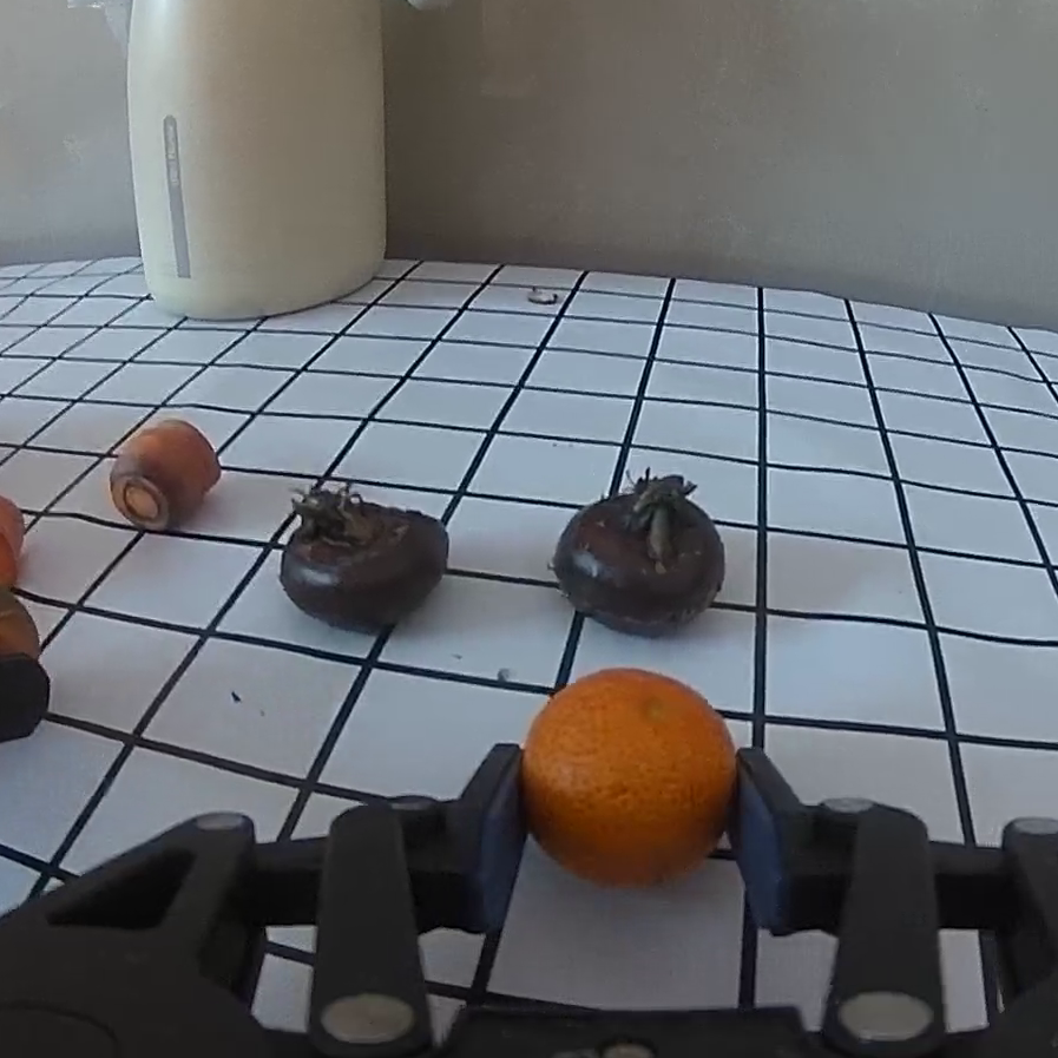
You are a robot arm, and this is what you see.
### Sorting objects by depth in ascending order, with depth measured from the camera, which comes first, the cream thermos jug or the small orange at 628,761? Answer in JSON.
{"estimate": "the small orange"}

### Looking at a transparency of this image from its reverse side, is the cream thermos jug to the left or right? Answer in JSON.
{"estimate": "right"}

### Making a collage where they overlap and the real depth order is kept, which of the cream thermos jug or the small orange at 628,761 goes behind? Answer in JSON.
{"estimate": "the cream thermos jug"}

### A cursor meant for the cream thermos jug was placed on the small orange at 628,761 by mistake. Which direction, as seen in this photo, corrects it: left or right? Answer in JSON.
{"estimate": "left"}

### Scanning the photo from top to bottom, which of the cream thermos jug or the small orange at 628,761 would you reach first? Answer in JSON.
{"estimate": "the cream thermos jug"}

